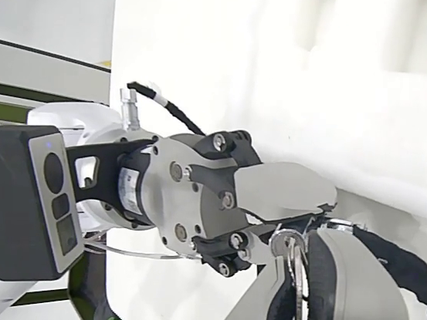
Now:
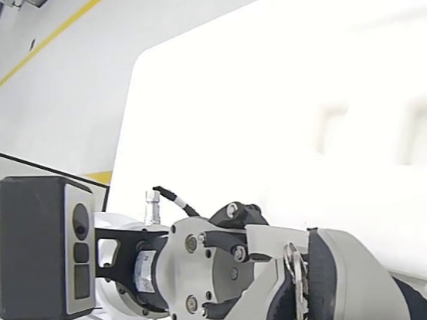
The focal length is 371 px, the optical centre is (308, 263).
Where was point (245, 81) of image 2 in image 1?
out of view
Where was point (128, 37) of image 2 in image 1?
out of view
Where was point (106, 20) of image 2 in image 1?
out of view
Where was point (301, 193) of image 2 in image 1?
[286, 102]
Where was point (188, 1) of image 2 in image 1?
out of view
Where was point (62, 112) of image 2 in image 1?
out of view
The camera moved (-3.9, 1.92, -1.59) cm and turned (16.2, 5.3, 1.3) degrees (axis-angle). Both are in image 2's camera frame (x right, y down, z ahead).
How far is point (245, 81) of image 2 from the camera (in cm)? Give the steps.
In image 1: out of view, so can't triangulate
Estimated depth ≈ 41.9 cm
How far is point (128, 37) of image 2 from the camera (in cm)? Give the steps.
In image 1: out of view, so can't triangulate
Estimated depth ≈ 221.8 cm
